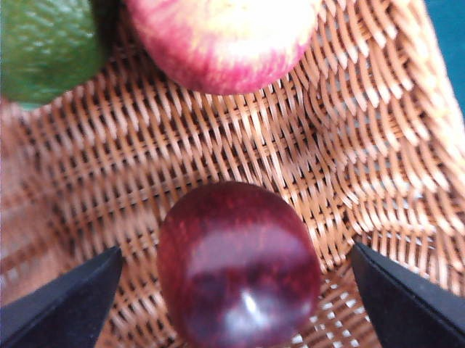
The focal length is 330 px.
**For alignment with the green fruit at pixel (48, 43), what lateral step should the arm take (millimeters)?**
65 to the left

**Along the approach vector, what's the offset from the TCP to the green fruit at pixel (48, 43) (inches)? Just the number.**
0.6

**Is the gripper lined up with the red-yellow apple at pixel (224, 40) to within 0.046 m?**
nope

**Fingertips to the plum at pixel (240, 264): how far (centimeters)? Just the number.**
1.6

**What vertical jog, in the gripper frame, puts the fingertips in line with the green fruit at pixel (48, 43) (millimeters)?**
73 up

